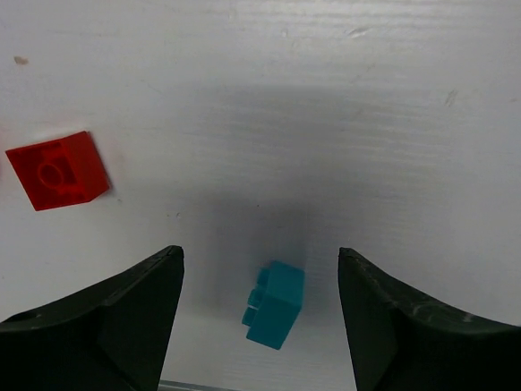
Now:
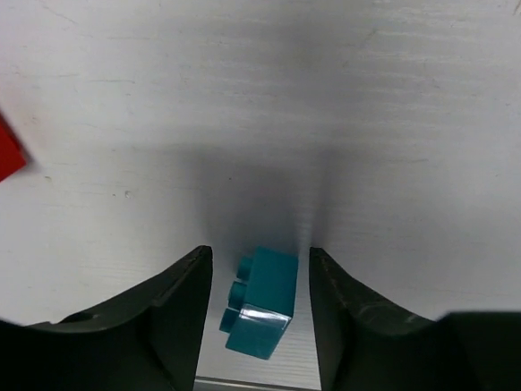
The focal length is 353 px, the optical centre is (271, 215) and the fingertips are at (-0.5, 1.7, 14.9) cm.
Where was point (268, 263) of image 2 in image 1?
[282, 274]
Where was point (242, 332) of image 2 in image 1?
[260, 325]
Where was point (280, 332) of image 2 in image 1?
[290, 325]
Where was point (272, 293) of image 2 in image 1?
[285, 296]
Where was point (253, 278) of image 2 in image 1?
[270, 284]
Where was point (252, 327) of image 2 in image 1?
[269, 321]
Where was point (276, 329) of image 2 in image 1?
[287, 323]
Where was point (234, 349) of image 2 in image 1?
[252, 339]
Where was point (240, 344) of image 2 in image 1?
[258, 335]
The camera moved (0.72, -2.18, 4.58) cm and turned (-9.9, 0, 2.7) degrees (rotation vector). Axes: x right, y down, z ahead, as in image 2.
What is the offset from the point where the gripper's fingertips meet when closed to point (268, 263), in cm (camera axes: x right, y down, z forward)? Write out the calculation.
Same point in image 1: (282, 274)
Lens distortion: small
Corrected for the turn = (282, 274) rotated by (9.9, 0, -2.7) degrees = (283, 212)
Shift in y = 212 − 263 = -51 px
Pixels from centre = 212 − 215 = -3 px
Depth = (focal length × move down − pixels from centre × move ahead) / shift = (353 × (-2.18) − (-3) × 4.58) / (-51) = (-769.54 − (-13.74)) / (-51) = -755.8 / (-51) = 14.8 cm
Right of the camera = (x − centre x) × depth / focal length = (268 − 271) × 14.8 / 353 = -0.1 cm
Down from the camera = (y − centre y) × depth / focal length = (263 − 215) × 14.8 / 353 = 2.0 cm
Offset = (right, down, depth) − fingertips = (-0.1, 2.0, 14.8) − (-0.5, 1.7, 14.9) = (0.4, 0.3, -0.1) cm
If I closed now, would that point be between the fingertips? yes
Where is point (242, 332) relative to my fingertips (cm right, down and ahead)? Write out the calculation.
Same point in image 1: (260, 325)
Lens distortion: small
Corrected for the turn = (260, 325) rotated by (9.9, 0, -2.7) degrees = (264, 261)
Shift in y = 261 − 332 = -71 px
Pixels from centre = 261 − 215 = 46 px
Depth = (focal length × move down − pixels from centre × move ahead) / shift = (353 × (-2.18) − 46 × 4.58) / (-71) = (-769.54 − 210.68) / (-71) = -980.22 / (-71) = 13.8 cm
Right of the camera = (x − centre x) × depth / focal length = (242 − 271) × 13.8 / 353 = -1.1 cm
Down from the camera = (y − centre y) × depth / focal length = (332 − 215) × 13.8 / 353 = 4.6 cm
Offset = (right, down, depth) − fingertips = (-1.1, 4.6, 13.8) − (-0.5, 1.7, 14.9) = (-0.6, 2.9, -1.1) cm
If I closed now, would that point be between the fingertips? maybe
